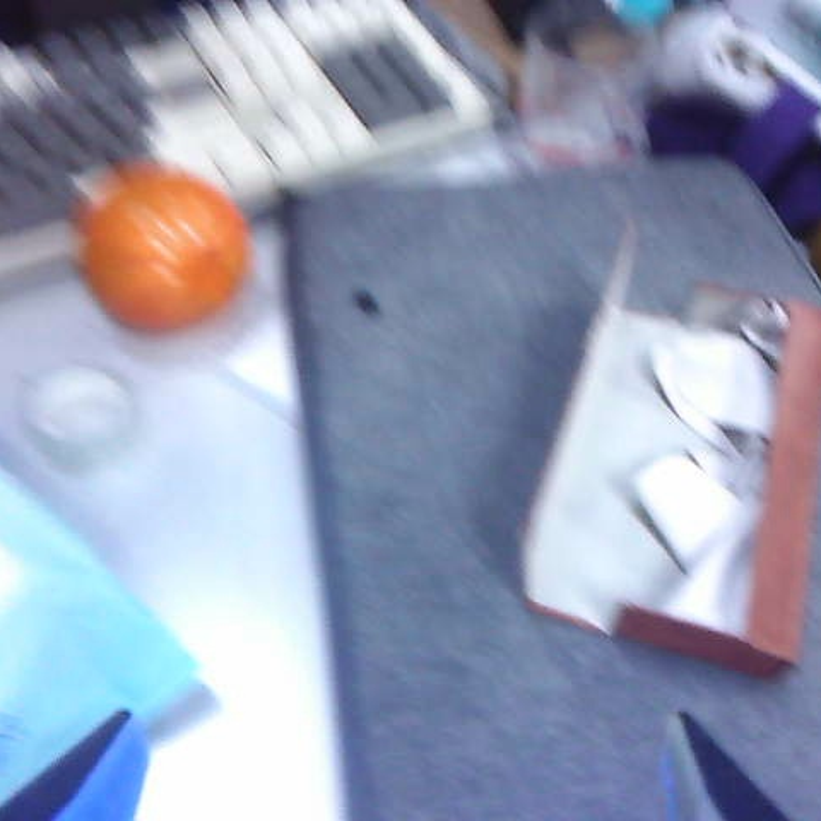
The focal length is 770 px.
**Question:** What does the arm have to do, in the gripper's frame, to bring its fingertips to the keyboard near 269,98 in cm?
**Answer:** left by 11.4; up by 2.0; forward by 41.4

